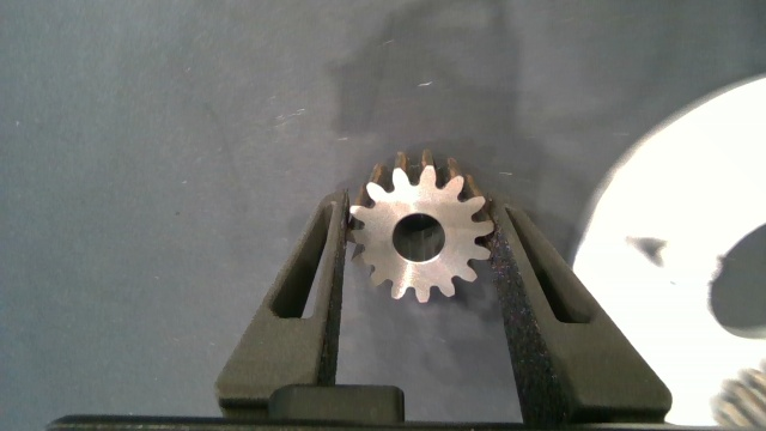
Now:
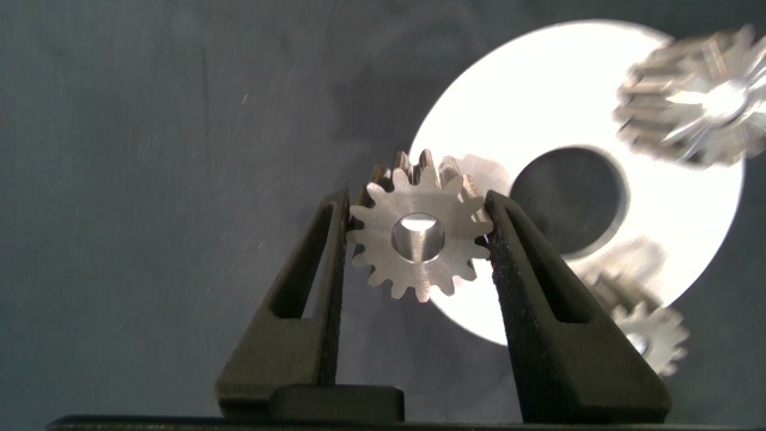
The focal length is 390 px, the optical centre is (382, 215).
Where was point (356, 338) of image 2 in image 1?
[481, 379]
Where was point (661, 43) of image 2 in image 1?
out of view
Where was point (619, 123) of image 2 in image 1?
out of view
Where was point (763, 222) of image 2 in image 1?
out of view
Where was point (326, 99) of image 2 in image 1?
[535, 97]
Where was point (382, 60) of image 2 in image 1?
[621, 60]
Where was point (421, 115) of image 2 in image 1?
[647, 137]
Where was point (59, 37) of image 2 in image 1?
out of view
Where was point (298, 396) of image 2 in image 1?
on the gripper
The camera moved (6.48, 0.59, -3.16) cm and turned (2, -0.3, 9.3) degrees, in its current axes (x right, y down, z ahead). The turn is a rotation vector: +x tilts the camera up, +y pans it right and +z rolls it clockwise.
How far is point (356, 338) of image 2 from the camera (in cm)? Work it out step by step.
Same point in image 1: (481, 379)
Lens distortion: small
With the camera's turn undone = (481, 379) rotated by (-2, 0.3, -9.3) degrees = (511, 377)
Parallax in x = 511 - 356 = 155 px
Pixels from centre = 511 - 382 = 129 px
Depth = (focal length × move right - pixels from centre × move ahead) / parallax = (390 × 6.48 - 129 × (-3.16)) / 155 = (2527.2 - (-407.64)) / 155 = 2934.84 / 155 = 18.9 cm
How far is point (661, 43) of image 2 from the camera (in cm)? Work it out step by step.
Same point in image 1: out of view, so can't triangulate
Depth ≈ 14.0 cm
